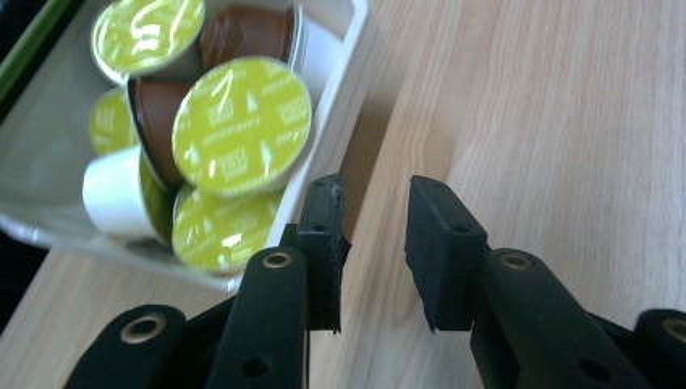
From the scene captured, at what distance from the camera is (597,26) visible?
0.145 metres

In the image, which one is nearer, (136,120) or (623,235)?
(623,235)

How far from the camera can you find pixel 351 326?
5.99 inches

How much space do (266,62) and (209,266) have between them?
0.266ft

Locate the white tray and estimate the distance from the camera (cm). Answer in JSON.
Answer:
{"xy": [343, 98], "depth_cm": 13.9}

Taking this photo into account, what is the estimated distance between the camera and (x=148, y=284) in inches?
10.32

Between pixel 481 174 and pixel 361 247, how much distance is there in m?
0.063

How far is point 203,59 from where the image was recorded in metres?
0.152

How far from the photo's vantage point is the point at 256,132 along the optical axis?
0.422ft

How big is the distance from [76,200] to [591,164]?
24.8 cm

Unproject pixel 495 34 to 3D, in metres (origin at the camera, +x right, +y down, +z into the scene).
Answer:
(0.076, -0.080, 0.174)

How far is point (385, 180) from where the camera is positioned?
0.574 feet

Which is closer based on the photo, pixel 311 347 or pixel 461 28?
pixel 311 347

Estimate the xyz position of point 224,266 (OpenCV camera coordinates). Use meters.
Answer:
(-0.045, 0.027, 0.134)

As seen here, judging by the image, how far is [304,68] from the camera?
151 mm

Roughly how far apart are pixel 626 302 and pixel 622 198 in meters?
0.034

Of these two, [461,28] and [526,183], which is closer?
[526,183]

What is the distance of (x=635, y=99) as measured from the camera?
0.412ft
